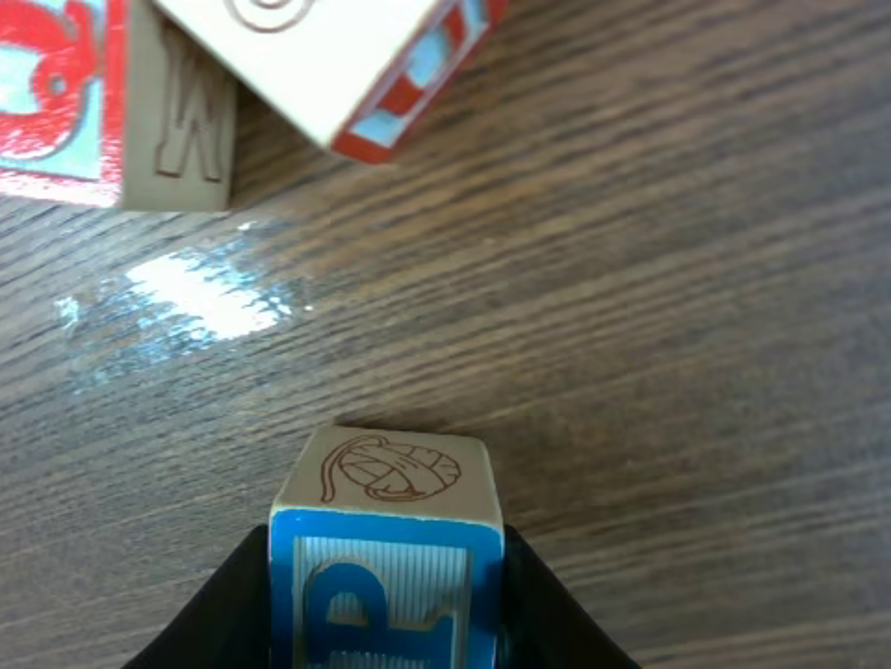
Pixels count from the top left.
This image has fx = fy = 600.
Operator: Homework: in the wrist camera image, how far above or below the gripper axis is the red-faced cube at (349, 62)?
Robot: 71 mm up
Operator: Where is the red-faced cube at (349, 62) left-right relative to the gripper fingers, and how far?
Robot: 4 mm to the left
